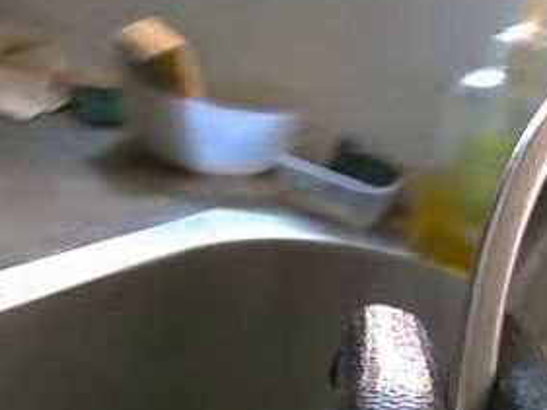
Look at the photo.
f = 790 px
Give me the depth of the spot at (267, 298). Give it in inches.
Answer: 19.1 inches
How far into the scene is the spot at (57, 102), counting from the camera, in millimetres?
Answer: 628 millimetres
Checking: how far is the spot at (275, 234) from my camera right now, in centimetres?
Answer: 48.5 centimetres
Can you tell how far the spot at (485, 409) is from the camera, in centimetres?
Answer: 7.5 centimetres
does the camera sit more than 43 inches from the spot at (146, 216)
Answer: no
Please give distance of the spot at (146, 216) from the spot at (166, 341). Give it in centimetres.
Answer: 7.5 centimetres
